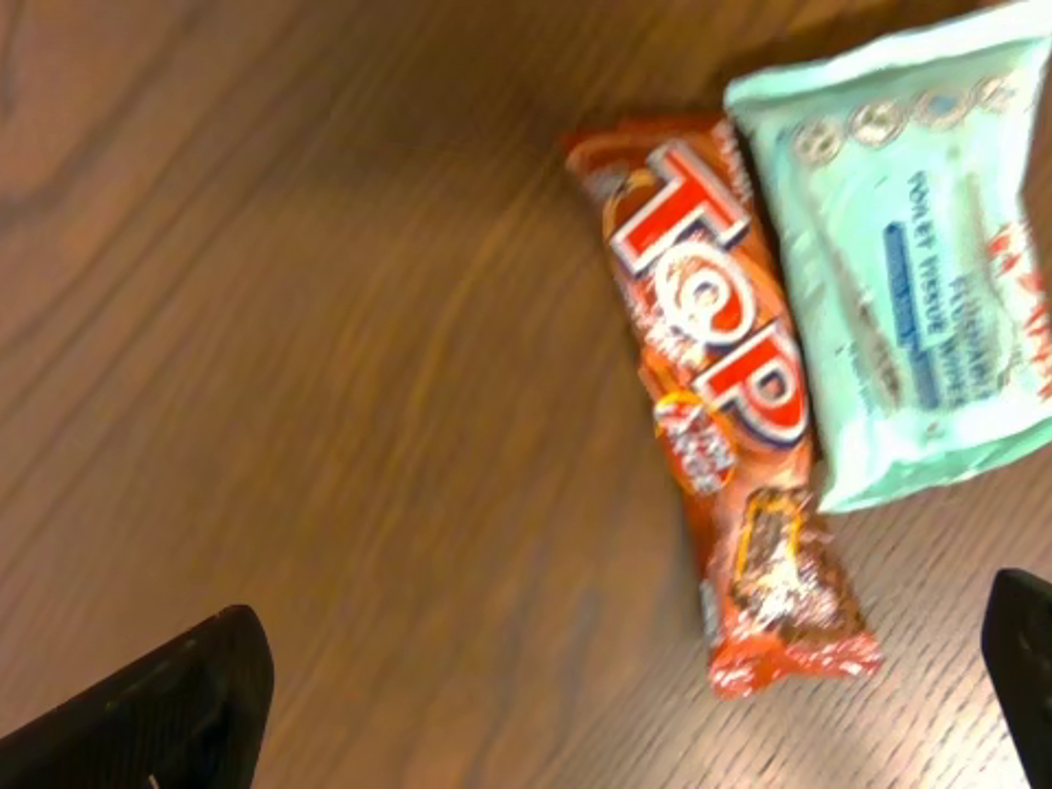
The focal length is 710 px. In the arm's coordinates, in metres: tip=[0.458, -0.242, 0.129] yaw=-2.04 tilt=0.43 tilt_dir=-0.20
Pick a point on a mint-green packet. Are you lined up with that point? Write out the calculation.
Mint-green packet: at (886, 128)
Going straight down, the gripper lands at: (657, 491)
Offset right in the picture ≈ 0.062 m
Offset up in the picture ≈ 0.105 m
Picture right, in the arm's axes = (cos(yaw), sin(yaw)) = (cos(-2.04), sin(-2.04)) = (-0.452, -0.892)
Picture up, in the arm's axes = (-sin(yaw), cos(yaw)) = (0.892, -0.452)
Move = offset right × picture right + offset up × picture up = 0.062 × (-0.452, -0.892) + 0.105 × (0.892, -0.452) = (0.066, -0.103) m
Target = tip + move = (0.458, -0.242) + (0.066, -0.103) = (0.524, -0.345) m
Distance to move = √(0.066² + (-0.103)²) = 0.122 m
Lined up (within 0.02 m)? 0.122 ≥ 0.02, so no
